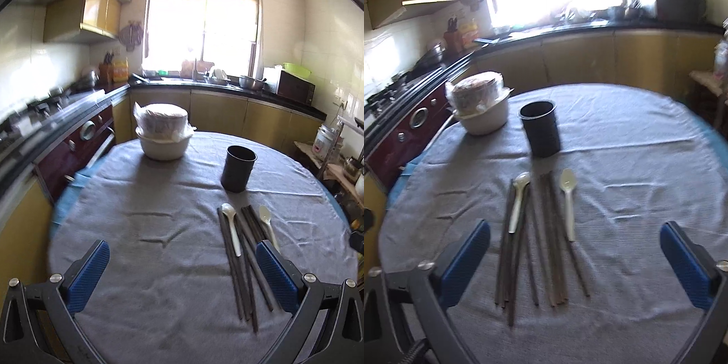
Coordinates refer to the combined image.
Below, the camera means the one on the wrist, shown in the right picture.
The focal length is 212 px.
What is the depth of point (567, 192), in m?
0.375
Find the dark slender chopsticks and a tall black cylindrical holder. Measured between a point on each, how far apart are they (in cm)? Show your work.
Dark slender chopsticks: at (551, 234), depth ~ 31.8 cm
Tall black cylindrical holder: at (543, 132), depth ~ 42.4 cm
Gap in the image plane ~ 17.4 cm
Depth gap = 42.4 - 31.8 = 10.6 cm
Distance = sqrt(gap in the image plane**2 + depth gap**2) = sqrt(17.4**2 + 10.6**2) = 20.4 cm
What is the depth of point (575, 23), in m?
1.201
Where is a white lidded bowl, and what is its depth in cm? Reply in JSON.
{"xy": [482, 111], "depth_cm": 51.0}
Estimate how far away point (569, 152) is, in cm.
46.3
